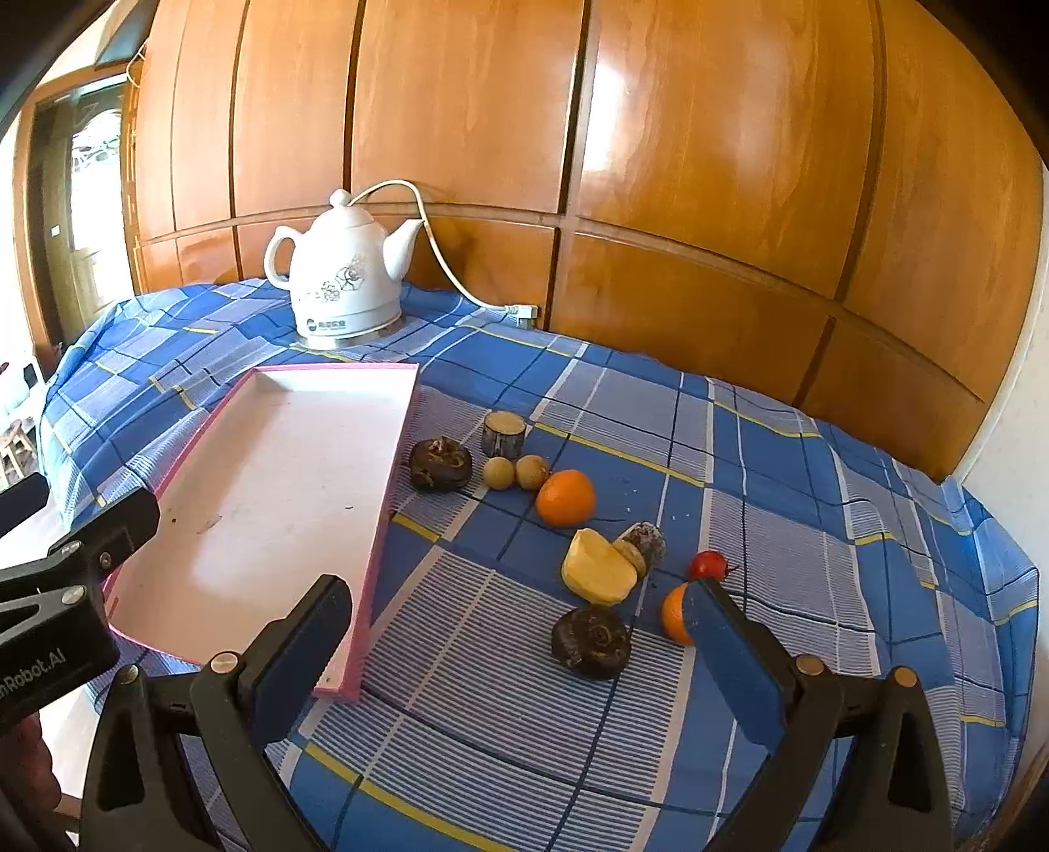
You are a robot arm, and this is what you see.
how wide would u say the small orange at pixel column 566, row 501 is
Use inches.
About 1.5 in
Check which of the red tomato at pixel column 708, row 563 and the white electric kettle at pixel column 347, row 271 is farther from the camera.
The white electric kettle
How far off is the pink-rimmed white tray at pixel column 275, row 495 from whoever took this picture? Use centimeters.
About 26.0 cm
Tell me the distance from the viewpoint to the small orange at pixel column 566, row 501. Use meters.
About 0.260 m
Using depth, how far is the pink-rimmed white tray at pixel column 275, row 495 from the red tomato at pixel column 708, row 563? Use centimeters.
About 31.0 cm
